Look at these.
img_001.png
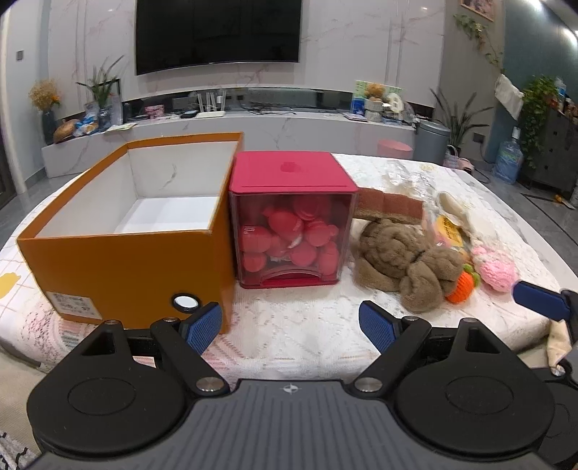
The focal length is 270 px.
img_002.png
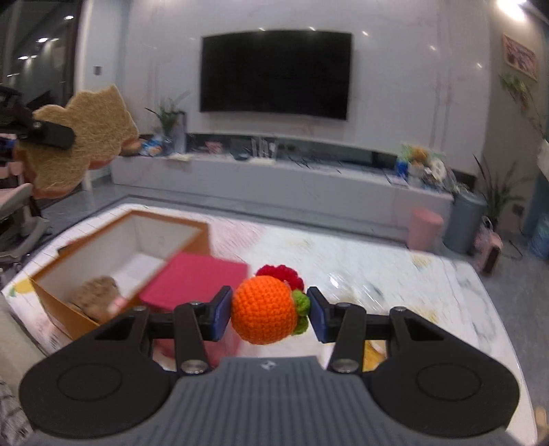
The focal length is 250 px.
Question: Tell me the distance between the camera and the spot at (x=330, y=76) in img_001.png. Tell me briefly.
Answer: Roughly 66.7in from the viewpoint.

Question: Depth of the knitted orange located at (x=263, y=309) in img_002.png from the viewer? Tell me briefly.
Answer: Close to 4.7in.

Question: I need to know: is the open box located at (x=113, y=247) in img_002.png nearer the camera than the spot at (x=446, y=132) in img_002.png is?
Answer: Yes.

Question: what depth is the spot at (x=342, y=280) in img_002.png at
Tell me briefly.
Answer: 15.6in or so.

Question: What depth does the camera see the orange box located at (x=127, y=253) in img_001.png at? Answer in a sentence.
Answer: I'd estimate 7.2in.

